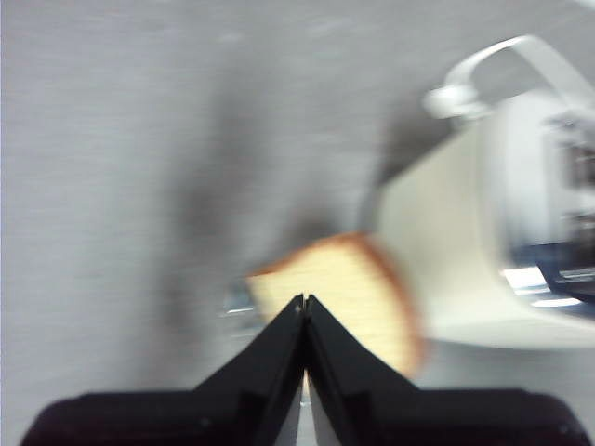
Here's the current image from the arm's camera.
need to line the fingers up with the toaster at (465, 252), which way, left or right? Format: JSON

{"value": "right"}

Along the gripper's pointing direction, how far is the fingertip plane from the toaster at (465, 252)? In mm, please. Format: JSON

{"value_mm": 117}

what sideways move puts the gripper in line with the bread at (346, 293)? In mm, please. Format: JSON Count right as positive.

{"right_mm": 26}

